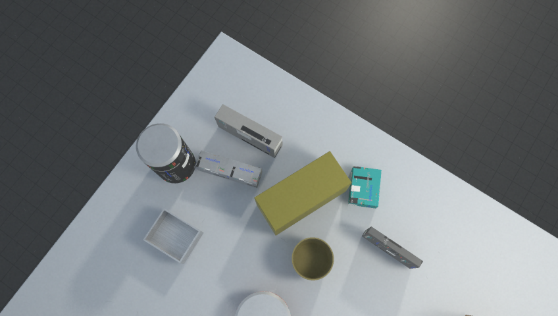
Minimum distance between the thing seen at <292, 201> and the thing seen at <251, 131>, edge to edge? about 0.052 m
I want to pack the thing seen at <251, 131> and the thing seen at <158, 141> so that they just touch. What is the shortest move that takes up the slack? about 0.063 m
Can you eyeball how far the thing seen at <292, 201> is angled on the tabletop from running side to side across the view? about 32 degrees
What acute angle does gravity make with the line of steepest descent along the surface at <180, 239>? about 90 degrees
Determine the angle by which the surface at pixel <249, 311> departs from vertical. about 90 degrees
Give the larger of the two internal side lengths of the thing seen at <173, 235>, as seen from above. about 0.065 m
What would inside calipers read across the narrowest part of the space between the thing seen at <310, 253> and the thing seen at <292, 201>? about 0.031 m
